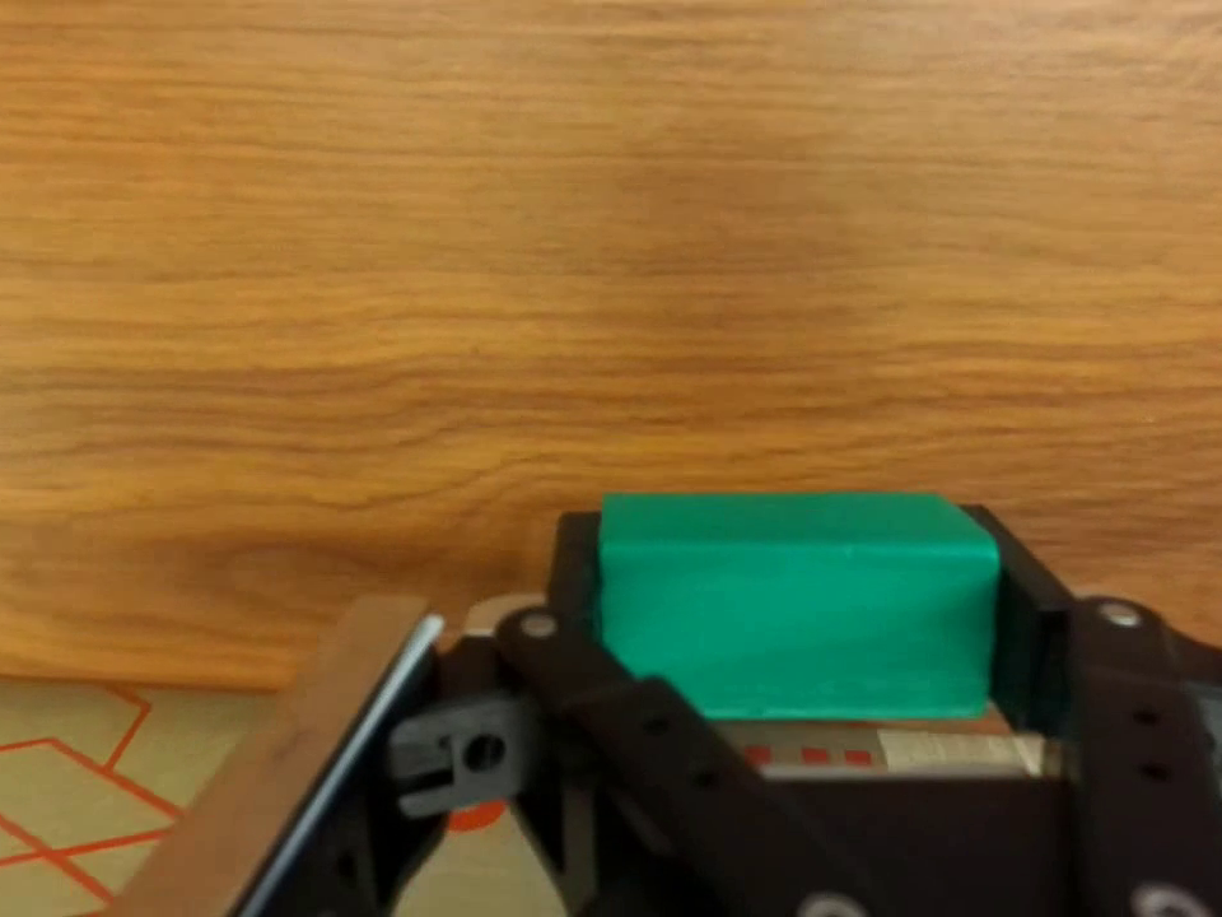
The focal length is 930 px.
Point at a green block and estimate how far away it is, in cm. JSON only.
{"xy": [800, 624], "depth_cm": 14.7}
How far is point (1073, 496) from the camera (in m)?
0.213
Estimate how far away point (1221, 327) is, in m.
0.201
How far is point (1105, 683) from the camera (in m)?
0.103
